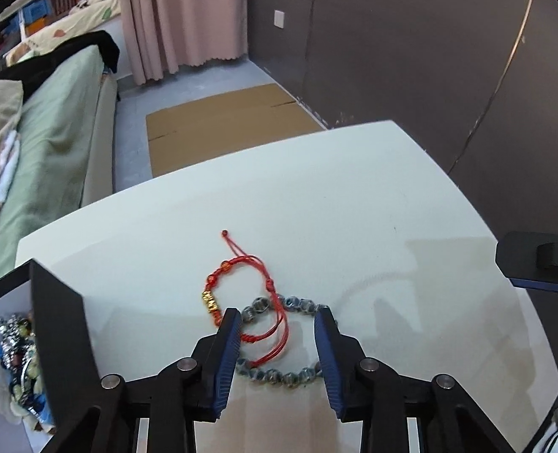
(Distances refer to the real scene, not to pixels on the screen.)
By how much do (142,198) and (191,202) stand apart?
4.7cm

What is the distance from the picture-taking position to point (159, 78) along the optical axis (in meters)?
1.185

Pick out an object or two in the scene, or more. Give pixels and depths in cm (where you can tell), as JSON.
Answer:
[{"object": "dark wall", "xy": [401, 39]}, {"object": "red cord bracelet", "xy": [247, 288]}, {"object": "black jewelry box", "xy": [59, 318], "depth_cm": 10.3}, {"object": "bed", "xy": [42, 123]}, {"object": "white table", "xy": [359, 208], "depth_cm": 20.0}, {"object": "grey bead bracelet", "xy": [289, 377]}]

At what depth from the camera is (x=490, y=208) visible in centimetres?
45.2

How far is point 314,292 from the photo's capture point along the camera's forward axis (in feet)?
0.527

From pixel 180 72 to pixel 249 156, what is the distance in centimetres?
154.5

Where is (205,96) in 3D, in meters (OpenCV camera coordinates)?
(-0.356, -0.645, 1.133)

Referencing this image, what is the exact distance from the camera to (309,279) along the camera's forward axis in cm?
16.5

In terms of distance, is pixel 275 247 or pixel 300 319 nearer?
pixel 300 319

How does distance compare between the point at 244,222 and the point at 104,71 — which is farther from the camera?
the point at 104,71

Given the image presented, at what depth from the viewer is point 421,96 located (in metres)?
0.534

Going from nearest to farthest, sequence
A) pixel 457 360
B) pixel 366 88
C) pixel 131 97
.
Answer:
pixel 457 360
pixel 366 88
pixel 131 97

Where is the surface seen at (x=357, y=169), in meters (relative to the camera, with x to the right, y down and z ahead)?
(0.071, -0.053, 0.225)

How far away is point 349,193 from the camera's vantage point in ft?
0.683

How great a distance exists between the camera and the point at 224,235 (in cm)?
18.0

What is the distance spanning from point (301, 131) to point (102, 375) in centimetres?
99.3

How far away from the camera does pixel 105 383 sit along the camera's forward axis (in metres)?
0.057

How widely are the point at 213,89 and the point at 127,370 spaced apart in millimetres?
1339
